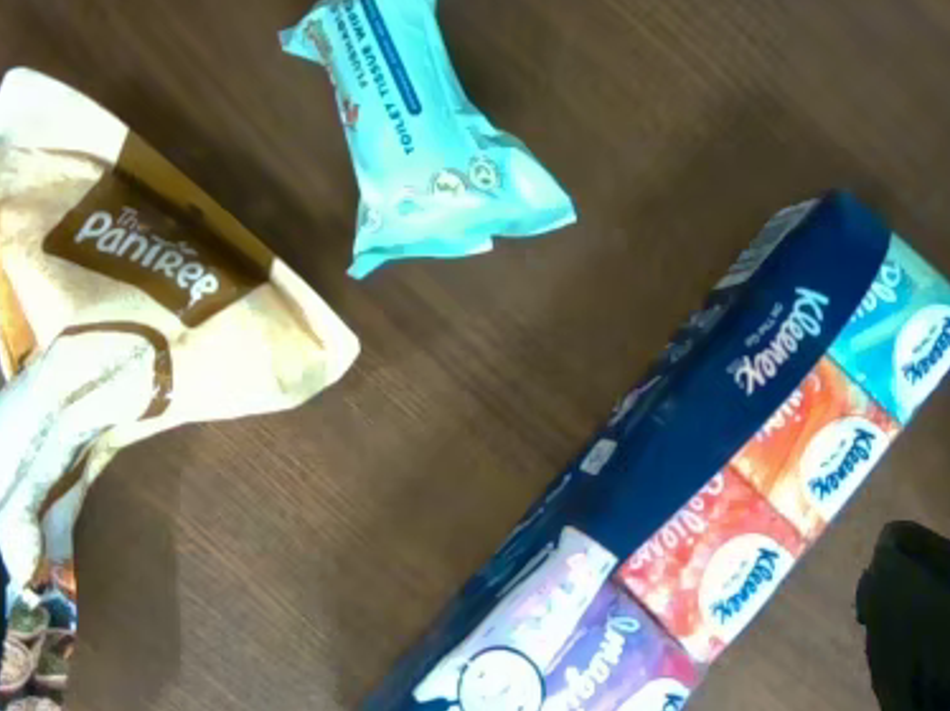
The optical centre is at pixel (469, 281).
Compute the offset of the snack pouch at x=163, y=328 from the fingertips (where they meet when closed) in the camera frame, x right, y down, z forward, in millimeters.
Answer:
(-98, -18, 175)
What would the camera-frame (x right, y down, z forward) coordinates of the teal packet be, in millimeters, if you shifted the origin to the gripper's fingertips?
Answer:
(-3, -65, 189)
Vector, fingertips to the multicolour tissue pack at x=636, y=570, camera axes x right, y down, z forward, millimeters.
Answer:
(56, 60, 172)
